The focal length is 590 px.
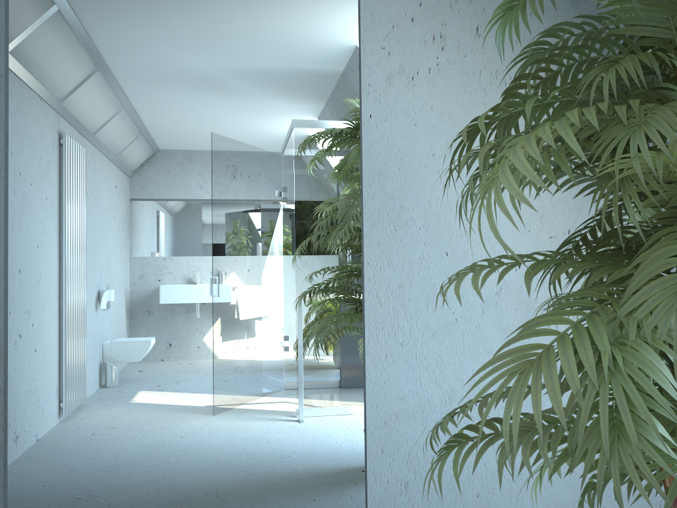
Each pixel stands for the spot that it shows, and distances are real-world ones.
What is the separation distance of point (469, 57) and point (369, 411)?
1.25 metres

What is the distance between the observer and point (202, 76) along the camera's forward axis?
1882 mm

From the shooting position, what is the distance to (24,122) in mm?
1785

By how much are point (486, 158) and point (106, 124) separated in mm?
1266

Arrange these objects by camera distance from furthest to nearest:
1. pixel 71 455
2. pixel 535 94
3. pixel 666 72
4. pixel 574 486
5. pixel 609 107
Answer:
pixel 574 486 > pixel 71 455 > pixel 535 94 > pixel 666 72 > pixel 609 107

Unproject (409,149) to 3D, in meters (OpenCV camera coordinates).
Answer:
(0.24, -0.35, 1.98)

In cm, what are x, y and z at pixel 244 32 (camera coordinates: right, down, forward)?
(-31, -72, 191)

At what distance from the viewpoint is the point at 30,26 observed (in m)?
1.80

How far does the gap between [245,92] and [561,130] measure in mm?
1333

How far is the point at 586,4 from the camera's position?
80.4 inches

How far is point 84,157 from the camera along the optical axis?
1.81m

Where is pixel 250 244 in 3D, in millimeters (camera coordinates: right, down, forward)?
(-285, -31, 1892)

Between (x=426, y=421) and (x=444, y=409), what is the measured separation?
0.23 ft

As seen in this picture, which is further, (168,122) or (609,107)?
(168,122)

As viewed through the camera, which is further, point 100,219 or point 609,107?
point 100,219

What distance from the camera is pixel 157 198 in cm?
185

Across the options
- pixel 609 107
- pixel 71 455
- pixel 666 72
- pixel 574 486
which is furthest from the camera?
pixel 574 486

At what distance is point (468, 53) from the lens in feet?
6.65

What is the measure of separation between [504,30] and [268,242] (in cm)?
97

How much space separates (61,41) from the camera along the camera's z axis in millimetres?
1810

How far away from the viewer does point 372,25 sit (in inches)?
77.5

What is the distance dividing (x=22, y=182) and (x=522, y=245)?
163cm

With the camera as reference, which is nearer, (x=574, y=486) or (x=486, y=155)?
(x=486, y=155)
